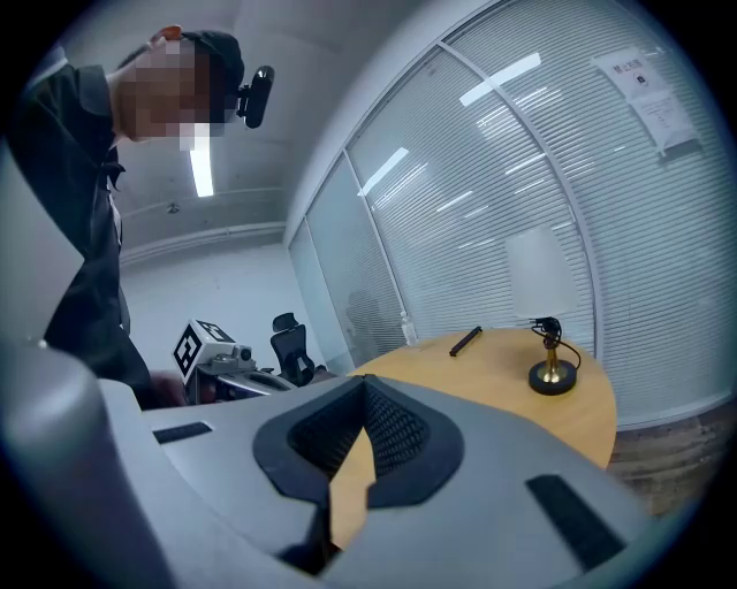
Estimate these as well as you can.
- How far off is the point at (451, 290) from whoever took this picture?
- ~93.2 cm
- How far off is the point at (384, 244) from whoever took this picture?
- ~124.5 cm
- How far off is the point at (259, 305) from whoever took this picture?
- ~276.9 cm
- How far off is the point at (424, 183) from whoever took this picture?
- ~87.9 cm
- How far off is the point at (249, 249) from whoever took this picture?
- ~281.3 cm
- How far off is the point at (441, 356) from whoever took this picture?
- ~73.1 cm
